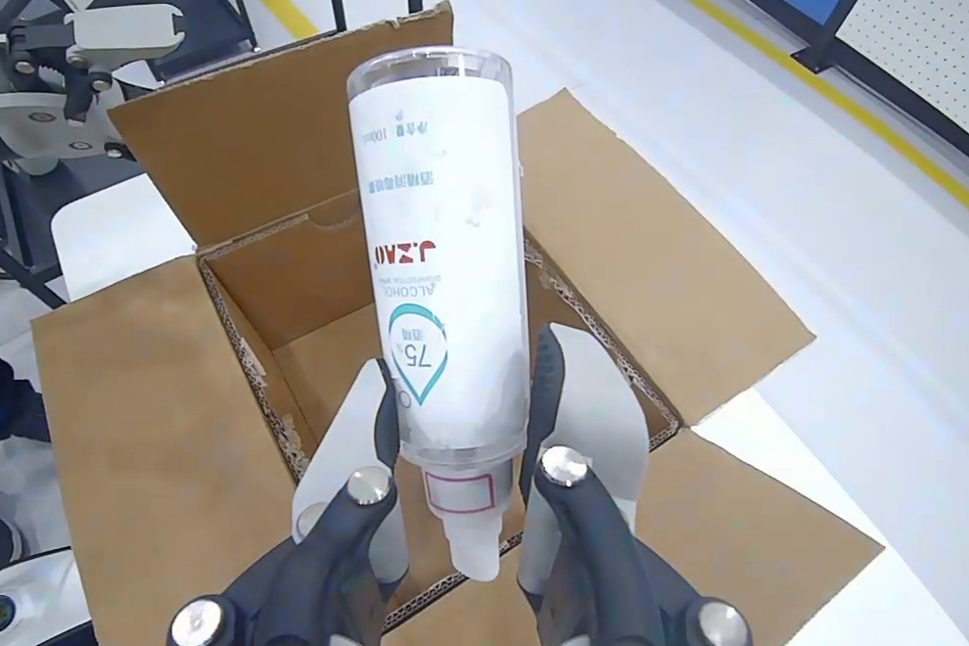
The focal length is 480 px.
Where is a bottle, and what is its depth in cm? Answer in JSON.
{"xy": [432, 115], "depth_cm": 8.9}
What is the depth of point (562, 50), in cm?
183.4
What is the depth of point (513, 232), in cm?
10.4
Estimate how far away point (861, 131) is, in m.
1.755
